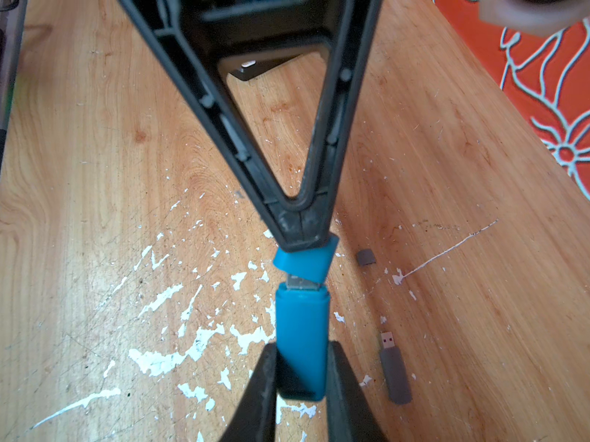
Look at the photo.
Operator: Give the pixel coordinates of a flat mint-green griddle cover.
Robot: I don't see the flat mint-green griddle cover anywhere in the frame.
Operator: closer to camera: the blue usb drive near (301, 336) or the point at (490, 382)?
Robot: The blue usb drive near (301, 336).
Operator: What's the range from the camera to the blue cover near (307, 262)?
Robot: 8.9 centimeters.
